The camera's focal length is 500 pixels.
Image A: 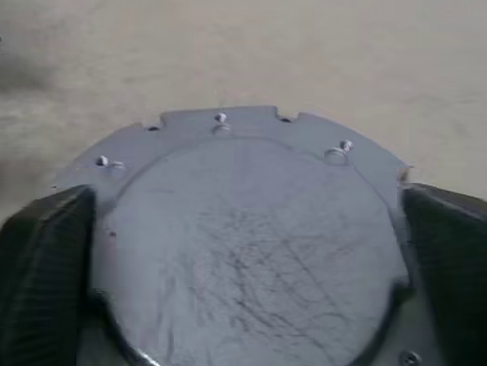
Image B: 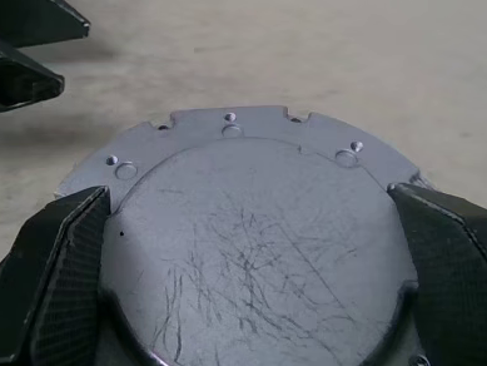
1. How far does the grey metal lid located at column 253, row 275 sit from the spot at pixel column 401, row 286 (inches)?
Approximately 1.0 inches.
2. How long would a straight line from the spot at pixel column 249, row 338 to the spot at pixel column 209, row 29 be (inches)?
Approximately 5.5 inches.
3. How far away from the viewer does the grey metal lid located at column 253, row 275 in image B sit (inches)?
Approximately 3.7 inches.
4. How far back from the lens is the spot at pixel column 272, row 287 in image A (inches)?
Approximately 3.4 inches.
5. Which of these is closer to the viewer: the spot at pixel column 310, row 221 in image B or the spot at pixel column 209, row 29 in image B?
The spot at pixel column 310, row 221 in image B.
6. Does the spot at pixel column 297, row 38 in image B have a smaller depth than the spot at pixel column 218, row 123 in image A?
No.
